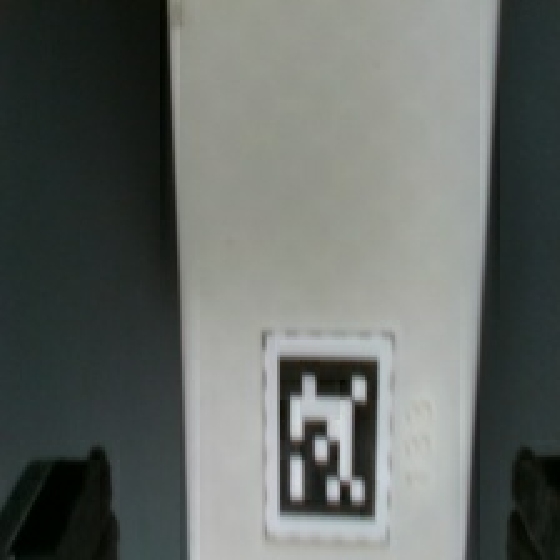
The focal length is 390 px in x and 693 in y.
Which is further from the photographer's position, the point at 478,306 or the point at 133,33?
the point at 133,33

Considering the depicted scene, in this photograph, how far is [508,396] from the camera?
11.1 centimetres

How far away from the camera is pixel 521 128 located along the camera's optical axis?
10.1 centimetres

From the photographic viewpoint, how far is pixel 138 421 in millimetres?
115

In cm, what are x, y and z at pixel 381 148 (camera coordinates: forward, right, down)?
(7.3, 1.8, -1.3)

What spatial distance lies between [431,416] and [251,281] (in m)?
0.039

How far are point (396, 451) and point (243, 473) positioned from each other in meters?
0.031

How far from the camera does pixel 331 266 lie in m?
0.076

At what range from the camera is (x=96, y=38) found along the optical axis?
0.101 m

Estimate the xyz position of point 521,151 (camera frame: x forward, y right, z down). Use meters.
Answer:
(0.102, 0.061, -0.018)

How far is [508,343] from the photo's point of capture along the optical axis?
10.9 centimetres

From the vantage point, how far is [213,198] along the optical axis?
0.245ft

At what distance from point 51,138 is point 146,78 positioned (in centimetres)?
2.8

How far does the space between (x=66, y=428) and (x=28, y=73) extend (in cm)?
5.6

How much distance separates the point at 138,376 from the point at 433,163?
0.278 ft

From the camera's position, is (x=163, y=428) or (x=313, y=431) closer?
(x=313, y=431)

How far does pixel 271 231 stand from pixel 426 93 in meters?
0.032

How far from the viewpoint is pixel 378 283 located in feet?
0.251

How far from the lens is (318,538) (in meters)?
0.084

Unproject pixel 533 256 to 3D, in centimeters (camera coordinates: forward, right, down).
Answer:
(10.6, 6.7, -0.3)
